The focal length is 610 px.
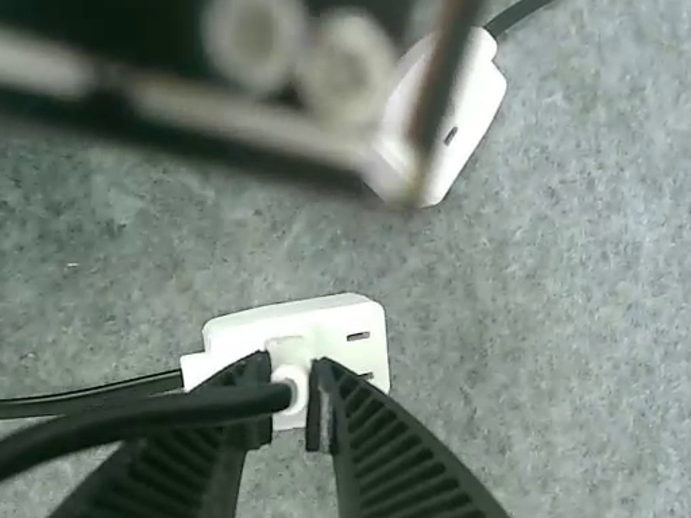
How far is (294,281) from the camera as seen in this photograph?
206 millimetres

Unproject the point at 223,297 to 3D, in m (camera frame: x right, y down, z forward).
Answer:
(-0.040, 0.012, 0.196)

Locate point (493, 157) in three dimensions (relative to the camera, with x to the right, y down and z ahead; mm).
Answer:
(53, -36, 223)

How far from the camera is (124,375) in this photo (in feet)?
0.594

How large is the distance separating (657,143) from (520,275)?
85 mm

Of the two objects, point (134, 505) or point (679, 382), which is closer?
point (134, 505)

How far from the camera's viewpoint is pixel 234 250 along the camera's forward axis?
0.198 metres

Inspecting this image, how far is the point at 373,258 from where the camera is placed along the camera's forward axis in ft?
0.698

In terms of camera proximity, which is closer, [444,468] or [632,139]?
[444,468]

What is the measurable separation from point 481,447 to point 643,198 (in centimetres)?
12.0

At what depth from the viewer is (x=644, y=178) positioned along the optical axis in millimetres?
256

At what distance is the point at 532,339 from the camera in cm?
23.7

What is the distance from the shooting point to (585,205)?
243 mm

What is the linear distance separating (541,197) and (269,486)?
143mm

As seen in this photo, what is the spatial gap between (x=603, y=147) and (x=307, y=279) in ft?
0.425

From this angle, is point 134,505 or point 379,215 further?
point 379,215

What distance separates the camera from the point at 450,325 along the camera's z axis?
222 mm
